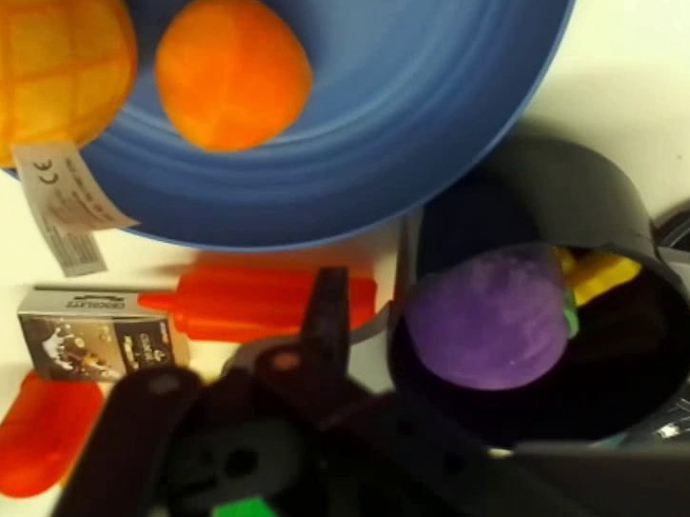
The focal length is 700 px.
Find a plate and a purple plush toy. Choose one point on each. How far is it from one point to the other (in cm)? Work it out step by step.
Plate: pixel (521, 2), depth ≈ 25.3 cm
Purple plush toy: pixel (491, 321), depth ≈ 25.4 cm
Gap in the image plane ≈ 11.6 cm
Depth gap = 25.4 - 25.3 = 0.1 cm
Straight-line distance = sqrt(gap in the image plane^2 + depth gap^2) = sqrt(11.6^2 + 0.1^2) = 11.6 cm
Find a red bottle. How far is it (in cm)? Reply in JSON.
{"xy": [263, 303], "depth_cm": 32.7}
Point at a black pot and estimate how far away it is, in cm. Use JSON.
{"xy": [578, 191], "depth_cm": 25.7}
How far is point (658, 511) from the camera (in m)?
0.086
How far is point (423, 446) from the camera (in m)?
0.089
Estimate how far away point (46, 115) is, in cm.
21.8
